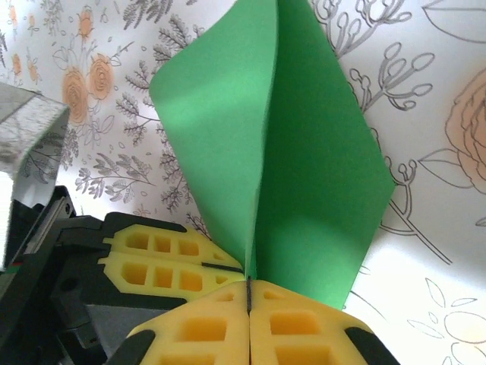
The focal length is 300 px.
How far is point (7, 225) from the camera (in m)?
0.084
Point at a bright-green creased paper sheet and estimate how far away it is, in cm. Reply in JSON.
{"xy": [276, 148], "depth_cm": 12.1}
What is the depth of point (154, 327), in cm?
6.5
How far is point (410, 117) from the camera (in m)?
0.096
